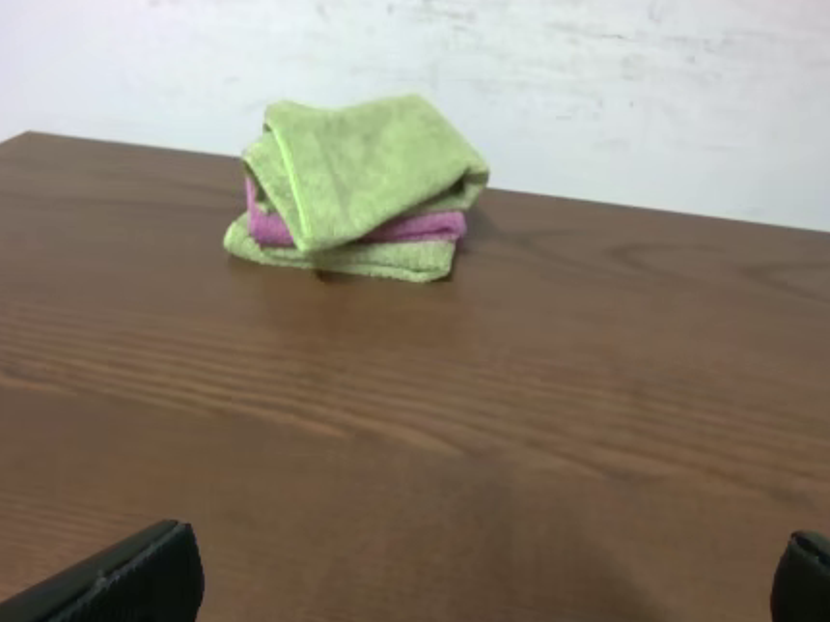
jaw tips to the green cloth at pixel column 356, row 165 forward along the gripper's axis: 15 in
the green cloth at pixel column 356, row 165 offset from gripper (L/R): left by 4 in
